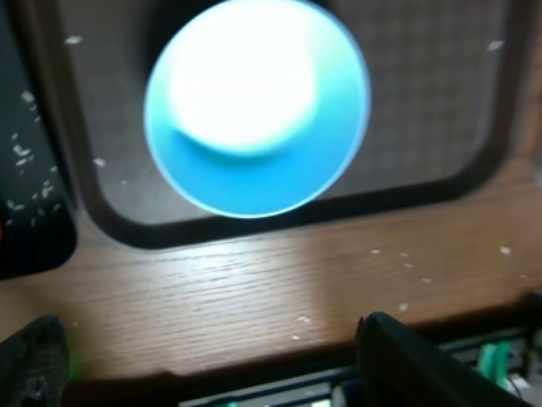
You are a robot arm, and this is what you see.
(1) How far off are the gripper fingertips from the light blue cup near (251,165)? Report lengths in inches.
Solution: 7.6
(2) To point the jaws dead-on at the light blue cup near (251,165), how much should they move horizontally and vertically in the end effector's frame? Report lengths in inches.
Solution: right 1.1 / down 1.6
